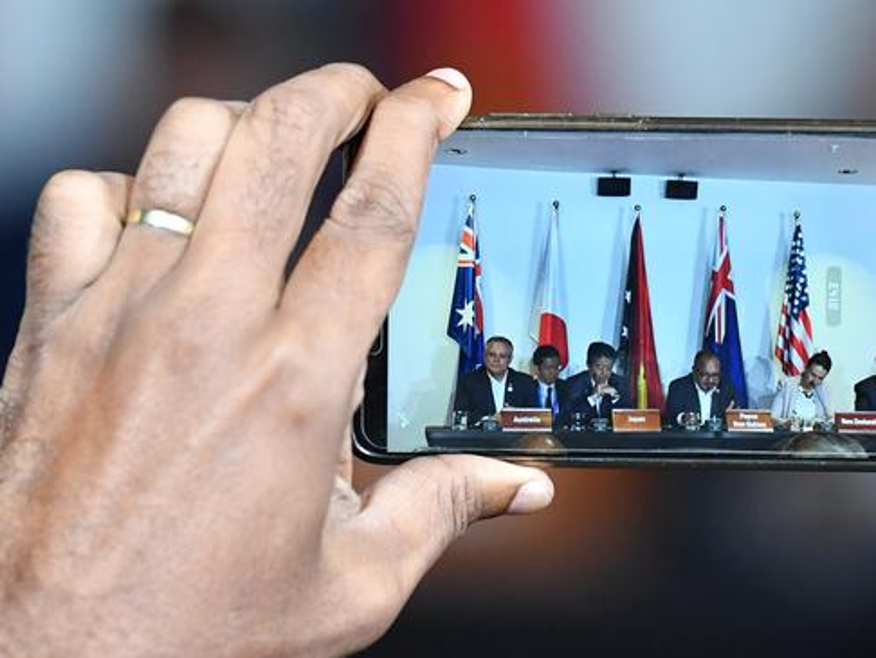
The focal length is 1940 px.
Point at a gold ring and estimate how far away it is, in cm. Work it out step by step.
Position in the image: (161, 220)
Endpoints: (128, 215), (193, 228)
Span in pixels = √((193 - 128)² + (228 - 215)²) = 66 px
Actual span ≈ 1.8 cm
Depth = focal length · actual span / span in pixels = 1940 · 1.8 / 66 = 52.9 cm
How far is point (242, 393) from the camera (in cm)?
51.9
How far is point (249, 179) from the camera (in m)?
0.522
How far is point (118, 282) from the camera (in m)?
0.525
